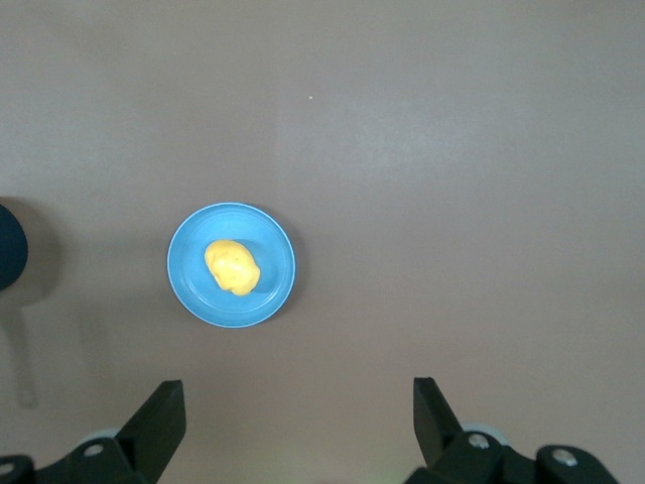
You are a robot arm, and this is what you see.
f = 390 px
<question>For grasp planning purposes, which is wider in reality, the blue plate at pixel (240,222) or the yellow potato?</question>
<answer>the blue plate</answer>
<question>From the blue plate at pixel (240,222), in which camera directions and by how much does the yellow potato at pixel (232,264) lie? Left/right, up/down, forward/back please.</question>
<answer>left by 0.004m; down by 0.064m; back by 0.038m</answer>
